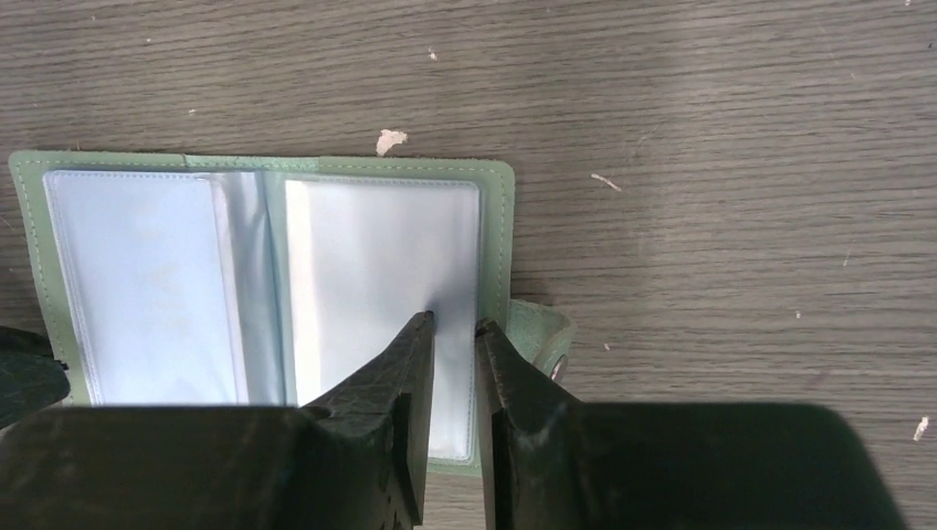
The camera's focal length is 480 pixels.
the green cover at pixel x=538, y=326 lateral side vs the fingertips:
right
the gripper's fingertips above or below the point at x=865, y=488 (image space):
above
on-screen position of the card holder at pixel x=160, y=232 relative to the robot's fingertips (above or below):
above
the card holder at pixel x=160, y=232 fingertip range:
9.4cm
